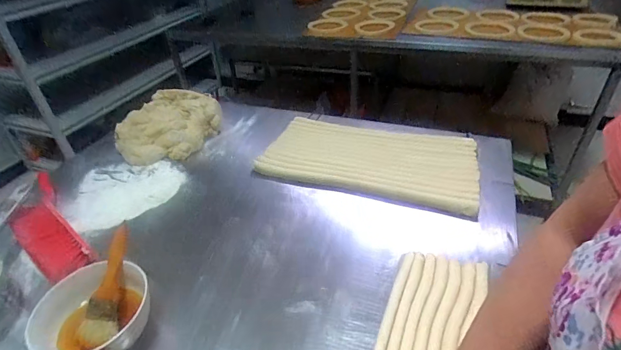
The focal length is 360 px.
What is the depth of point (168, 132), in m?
0.932
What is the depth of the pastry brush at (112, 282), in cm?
53.5
